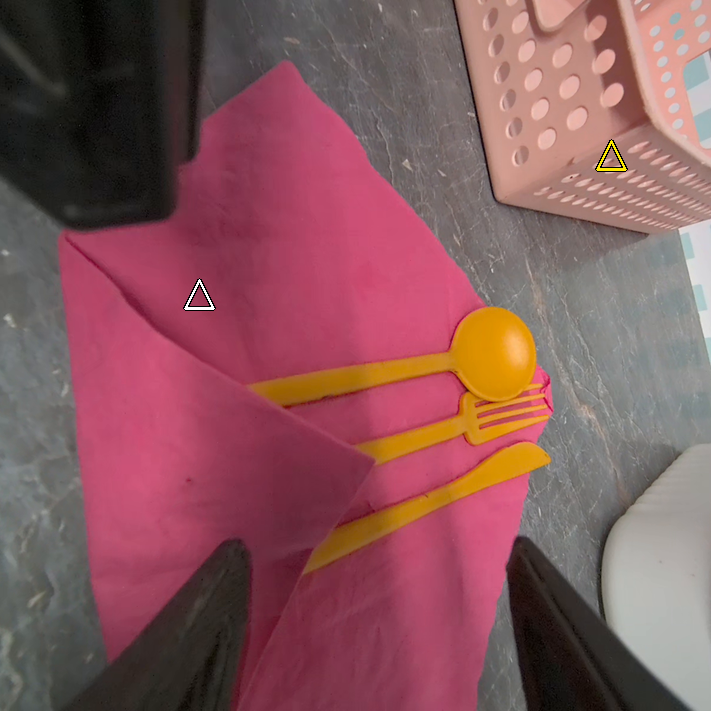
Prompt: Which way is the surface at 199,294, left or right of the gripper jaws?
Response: Left

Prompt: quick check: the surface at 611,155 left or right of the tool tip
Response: Right

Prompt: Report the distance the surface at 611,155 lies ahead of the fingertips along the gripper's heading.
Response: 14.0 centimeters

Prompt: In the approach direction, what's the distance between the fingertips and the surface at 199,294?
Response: 5.1 centimeters

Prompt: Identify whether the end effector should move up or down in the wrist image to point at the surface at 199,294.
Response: Up

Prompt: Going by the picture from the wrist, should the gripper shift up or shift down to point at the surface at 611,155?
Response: Up

